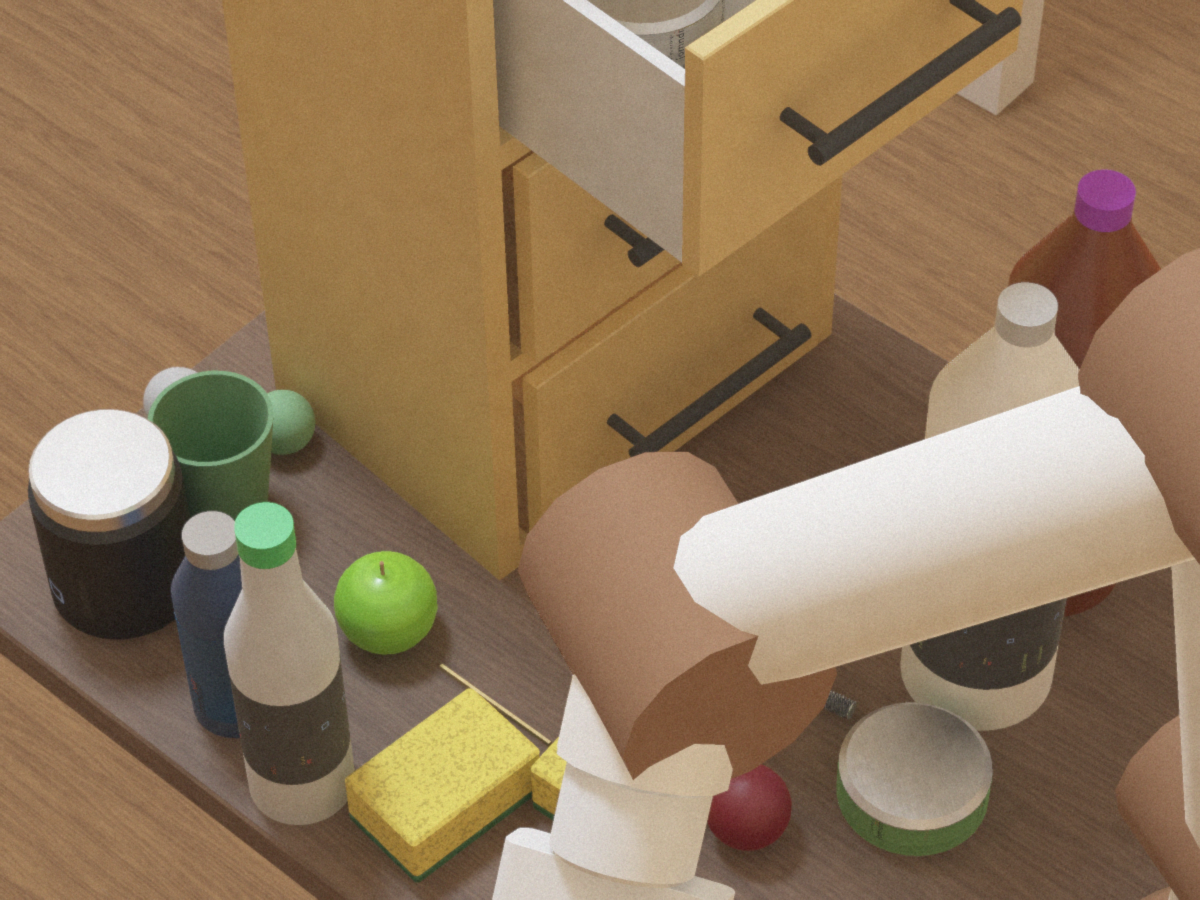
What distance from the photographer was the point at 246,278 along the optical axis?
3094 millimetres

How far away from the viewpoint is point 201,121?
3240 millimetres

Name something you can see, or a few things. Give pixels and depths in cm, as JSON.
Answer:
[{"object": "jar", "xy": [109, 522], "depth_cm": 172.6}, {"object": "sponge", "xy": [442, 784], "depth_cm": 169.5}]

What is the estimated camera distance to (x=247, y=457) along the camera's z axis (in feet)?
5.89

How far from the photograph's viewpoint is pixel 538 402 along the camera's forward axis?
172.6 centimetres

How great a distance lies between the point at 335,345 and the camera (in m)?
1.83

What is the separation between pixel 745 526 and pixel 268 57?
0.48m

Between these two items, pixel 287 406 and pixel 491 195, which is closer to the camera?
pixel 491 195

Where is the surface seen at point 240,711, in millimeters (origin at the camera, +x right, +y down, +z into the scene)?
(-194, 141, 1664)

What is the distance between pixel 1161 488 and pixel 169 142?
7.041ft

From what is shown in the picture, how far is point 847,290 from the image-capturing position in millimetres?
3075

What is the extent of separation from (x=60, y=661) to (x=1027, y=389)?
1.971 ft

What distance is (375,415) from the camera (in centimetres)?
183.9

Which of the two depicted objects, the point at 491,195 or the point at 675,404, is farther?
the point at 675,404

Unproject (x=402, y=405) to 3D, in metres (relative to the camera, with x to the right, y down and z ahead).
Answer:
(-0.115, -0.026, 1.802)

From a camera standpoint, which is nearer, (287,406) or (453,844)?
(453,844)

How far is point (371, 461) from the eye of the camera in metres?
1.88

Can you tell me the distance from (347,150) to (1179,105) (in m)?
1.75
